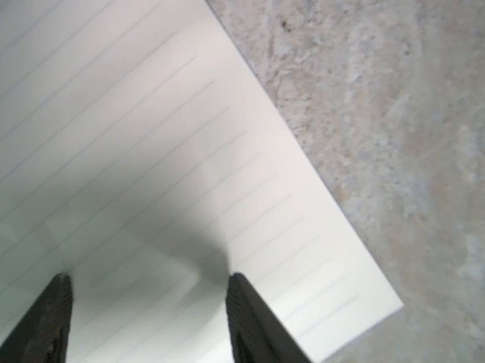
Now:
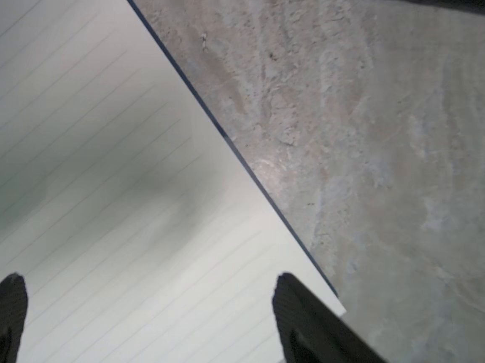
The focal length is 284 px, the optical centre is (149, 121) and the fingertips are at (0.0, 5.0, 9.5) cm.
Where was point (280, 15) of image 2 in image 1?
out of view
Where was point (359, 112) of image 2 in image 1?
[395, 115]
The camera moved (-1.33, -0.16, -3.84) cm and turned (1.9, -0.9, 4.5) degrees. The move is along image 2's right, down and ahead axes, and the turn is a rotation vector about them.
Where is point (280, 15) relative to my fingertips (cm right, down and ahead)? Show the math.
Match in image 1: out of view, so can't triangulate
Depth: about 13.1 cm
Right of the camera: about 6.0 cm
Down from the camera: about -4.6 cm
From the fingertips = (right, down, depth) - fingertips = (6.0, -4.6, 13.1) - (0.0, 5.0, 9.5) = (6.0, -9.6, 3.6) cm
Is that point where the fingertips would close? no
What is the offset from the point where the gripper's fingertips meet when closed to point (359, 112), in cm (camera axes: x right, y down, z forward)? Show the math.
Match in image 1: (395, 115)
Lens distortion: small
With the camera's turn undone = (395, 115) rotated by (-1.9, 0.9, -4.5) degrees = (402, 105)
Parallax in x = 402 - 359 = 43 px
Pixels from centre = 402 - 149 = 253 px
Depth = (focal length * move right - pixels from centre * move ahead) / parallax = (284 * (-1.33) - 253 * (-3.84)) / 43 = (-377.72 - (-971.52)) / 43 = 593.8 / 43 = 13.8 cm
Right of the camera = (x - centre x) * depth / focal length = (359 - 149) * 13.8 / 284 = 10.2 cm
Down from the camera = (y - centre y) * depth / focal length = (112 - 121) * 13.8 / 284 = -0.4 cm
From the fingertips = (right, down, depth) - fingertips = (10.2, -0.4, 13.8) - (0.0, 5.0, 9.5) = (10.2, -5.4, 4.3) cm
Is that point where the fingertips would close? no
